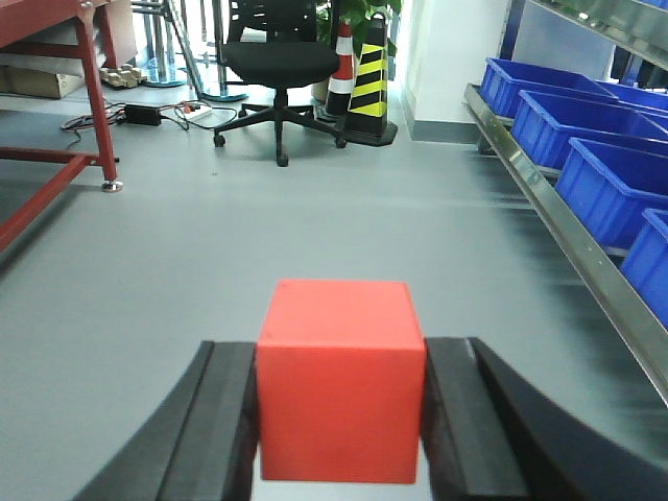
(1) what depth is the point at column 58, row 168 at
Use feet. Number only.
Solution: 7.7
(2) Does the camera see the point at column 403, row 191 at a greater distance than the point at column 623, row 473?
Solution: Yes
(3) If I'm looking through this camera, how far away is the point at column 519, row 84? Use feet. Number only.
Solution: 6.8
